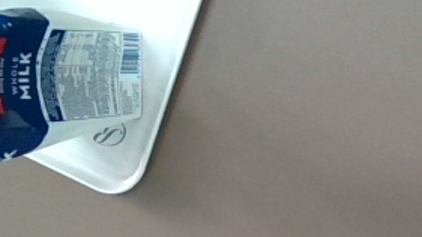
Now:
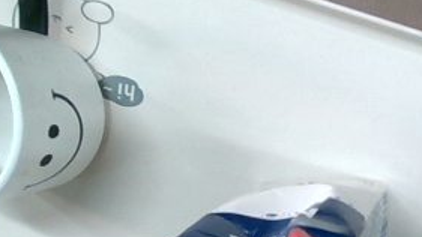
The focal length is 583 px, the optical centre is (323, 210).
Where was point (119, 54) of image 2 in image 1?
out of view
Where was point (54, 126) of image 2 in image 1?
out of view
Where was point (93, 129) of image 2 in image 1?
out of view
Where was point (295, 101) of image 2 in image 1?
out of view
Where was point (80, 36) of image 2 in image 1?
out of view
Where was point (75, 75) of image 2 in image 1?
out of view
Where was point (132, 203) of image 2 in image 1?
out of view
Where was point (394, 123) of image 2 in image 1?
out of view
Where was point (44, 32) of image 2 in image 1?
out of view
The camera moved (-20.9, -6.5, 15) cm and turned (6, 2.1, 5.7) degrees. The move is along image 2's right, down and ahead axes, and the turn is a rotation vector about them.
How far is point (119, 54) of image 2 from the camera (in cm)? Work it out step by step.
Match in image 1: out of view, so can't triangulate
Depth ≈ 32.5 cm
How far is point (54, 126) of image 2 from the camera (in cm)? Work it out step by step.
Match in image 1: out of view, so can't triangulate
Depth ≈ 27.7 cm
